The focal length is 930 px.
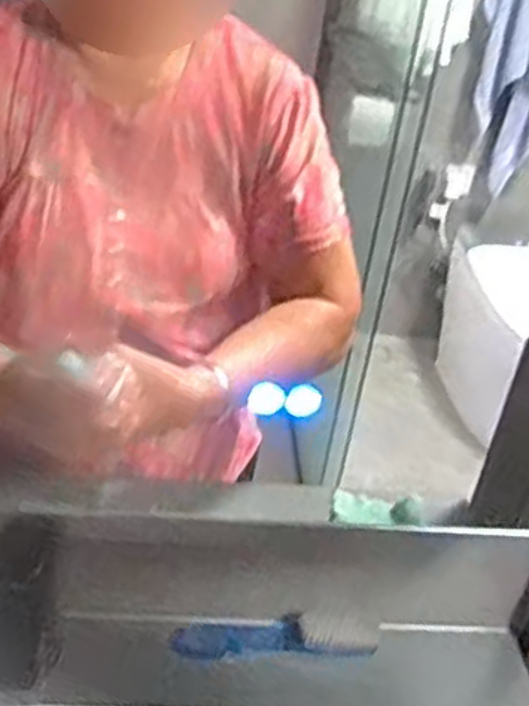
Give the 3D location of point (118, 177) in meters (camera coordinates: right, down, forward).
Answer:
(-0.154, -0.184, 0.989)

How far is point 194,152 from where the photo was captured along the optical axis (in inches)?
39.50

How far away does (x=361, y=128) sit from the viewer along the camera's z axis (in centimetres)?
267.7

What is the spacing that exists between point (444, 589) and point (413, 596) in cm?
3.2

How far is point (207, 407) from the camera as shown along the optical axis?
93.0 centimetres

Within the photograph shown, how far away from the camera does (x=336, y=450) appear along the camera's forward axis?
207.7 cm

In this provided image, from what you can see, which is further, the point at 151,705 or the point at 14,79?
the point at 14,79

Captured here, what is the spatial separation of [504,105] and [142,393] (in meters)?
2.128

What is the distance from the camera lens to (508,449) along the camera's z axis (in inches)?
41.17

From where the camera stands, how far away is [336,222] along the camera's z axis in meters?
1.050

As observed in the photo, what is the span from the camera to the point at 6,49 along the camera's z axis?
0.990 meters

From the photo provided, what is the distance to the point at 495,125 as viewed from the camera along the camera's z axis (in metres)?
2.712

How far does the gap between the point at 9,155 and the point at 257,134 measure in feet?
0.860

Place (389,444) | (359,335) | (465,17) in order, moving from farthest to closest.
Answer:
1. (389,444)
2. (465,17)
3. (359,335)

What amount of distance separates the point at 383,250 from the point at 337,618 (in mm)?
1161

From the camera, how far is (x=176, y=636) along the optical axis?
2.743 feet

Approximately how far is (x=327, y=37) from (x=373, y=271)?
105.9cm

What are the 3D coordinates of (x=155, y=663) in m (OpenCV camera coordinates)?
(-0.099, 0.283, 0.824)

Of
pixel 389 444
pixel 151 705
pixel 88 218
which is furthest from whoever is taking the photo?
pixel 389 444

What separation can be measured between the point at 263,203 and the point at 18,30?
313 mm

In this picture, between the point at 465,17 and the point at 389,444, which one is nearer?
the point at 465,17

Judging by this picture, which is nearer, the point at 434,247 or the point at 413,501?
the point at 413,501

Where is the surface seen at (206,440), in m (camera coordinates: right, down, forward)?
(-0.071, 0.107, 1.123)
